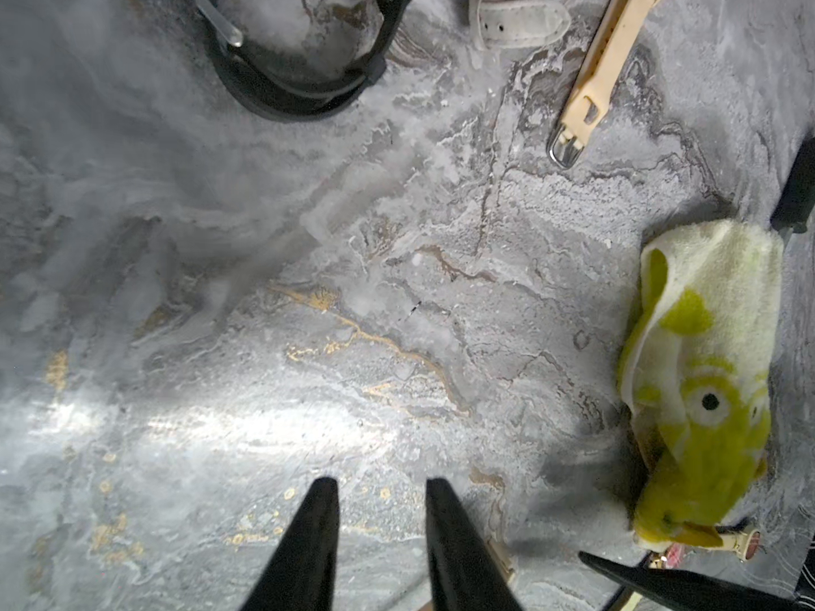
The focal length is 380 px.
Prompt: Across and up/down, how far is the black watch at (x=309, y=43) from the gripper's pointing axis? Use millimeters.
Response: left: 26, up: 99

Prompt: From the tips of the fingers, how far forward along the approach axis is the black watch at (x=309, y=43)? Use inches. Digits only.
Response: 3.4

